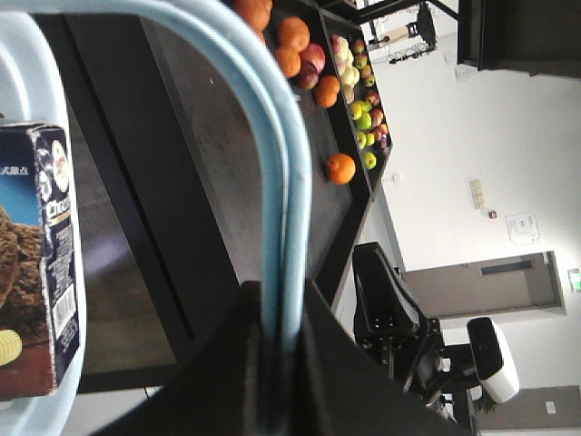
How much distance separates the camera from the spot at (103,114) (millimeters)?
Maybe 642 millimeters.
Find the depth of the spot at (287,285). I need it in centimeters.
Approximately 9.6 centimeters.
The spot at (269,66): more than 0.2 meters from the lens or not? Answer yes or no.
No.
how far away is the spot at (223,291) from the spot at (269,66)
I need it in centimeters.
Straight line: 63.5 centimeters.
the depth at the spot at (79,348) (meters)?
0.235 meters.
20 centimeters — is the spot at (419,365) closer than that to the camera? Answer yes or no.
No.
